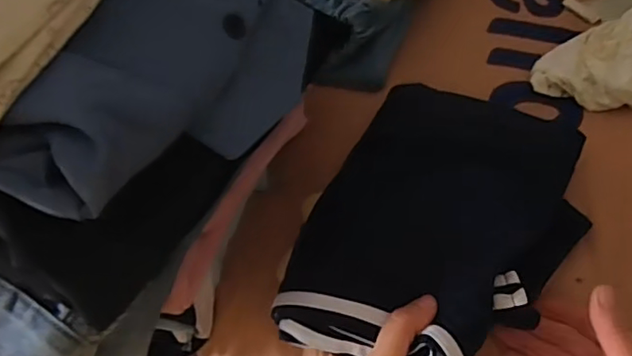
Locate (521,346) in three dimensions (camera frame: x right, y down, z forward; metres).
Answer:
(0.151, 0.124, 0.402)

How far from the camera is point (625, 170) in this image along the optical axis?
466 millimetres

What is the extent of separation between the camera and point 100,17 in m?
0.299

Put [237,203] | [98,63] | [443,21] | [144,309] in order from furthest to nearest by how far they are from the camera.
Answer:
[443,21], [237,203], [144,309], [98,63]

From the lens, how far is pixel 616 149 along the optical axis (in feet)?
1.564

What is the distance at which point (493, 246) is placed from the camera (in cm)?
39.3

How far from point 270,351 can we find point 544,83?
34.3cm

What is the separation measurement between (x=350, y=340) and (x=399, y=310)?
1.50 inches

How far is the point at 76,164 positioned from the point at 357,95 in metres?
0.335

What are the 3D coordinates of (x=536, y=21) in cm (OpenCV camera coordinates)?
(23.7, -16.8, 59.0)

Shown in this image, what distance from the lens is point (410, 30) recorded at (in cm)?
58.5

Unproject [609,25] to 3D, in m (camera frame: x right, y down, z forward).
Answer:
(0.281, -0.146, 0.522)

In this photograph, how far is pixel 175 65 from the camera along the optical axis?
0.311 meters

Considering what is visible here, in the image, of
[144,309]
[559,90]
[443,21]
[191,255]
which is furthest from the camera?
[443,21]

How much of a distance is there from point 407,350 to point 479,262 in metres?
0.081

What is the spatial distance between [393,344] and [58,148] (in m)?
0.217

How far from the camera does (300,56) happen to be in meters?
0.376

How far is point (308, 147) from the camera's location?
0.526m

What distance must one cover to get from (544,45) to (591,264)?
0.238 m

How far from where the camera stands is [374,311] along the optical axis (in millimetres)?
373

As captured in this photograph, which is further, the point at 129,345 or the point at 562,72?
the point at 562,72

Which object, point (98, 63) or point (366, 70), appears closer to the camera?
point (98, 63)

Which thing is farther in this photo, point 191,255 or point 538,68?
point 538,68
